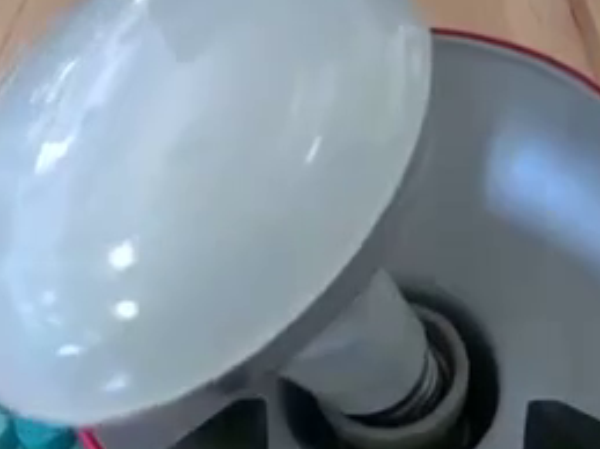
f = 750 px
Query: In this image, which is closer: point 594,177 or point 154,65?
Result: point 154,65
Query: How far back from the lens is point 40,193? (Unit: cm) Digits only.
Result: 11.3
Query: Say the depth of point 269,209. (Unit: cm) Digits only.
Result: 10.1
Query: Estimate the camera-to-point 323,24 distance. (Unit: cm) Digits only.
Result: 11.5
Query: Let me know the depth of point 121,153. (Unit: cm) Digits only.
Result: 11.0
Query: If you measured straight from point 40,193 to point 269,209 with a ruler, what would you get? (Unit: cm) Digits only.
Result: 3.6
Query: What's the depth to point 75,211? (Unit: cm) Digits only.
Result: 10.8
